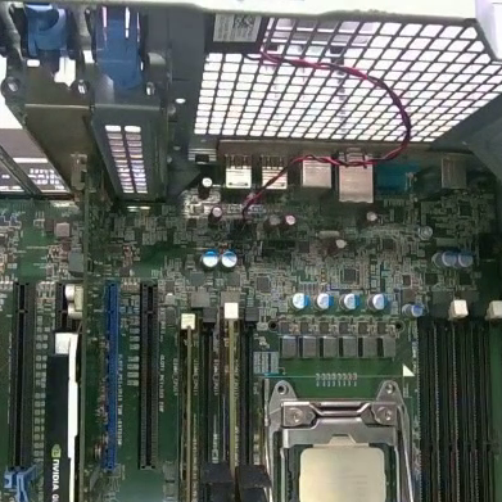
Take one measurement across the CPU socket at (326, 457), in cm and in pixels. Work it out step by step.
Actual size: about 7.4 cm
Endpoints: (266, 458), (409, 456)
Size in pixels = sqrt((409 - 266)^2 + (458 - 456)^2) = 143 px
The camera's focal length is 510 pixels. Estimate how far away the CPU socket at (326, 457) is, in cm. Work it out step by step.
Distance from the camera = focal length * actual size / size in pixels = 510 * 7.4 / 143 = 26.4 cm
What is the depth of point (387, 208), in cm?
27.0
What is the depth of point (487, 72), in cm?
17.0
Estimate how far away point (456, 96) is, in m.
0.188
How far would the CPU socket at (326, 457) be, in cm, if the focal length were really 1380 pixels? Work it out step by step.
Distance from the camera = focal length * actual size / size in pixels = 1380 * 7.4 / 143 = 71.4 cm
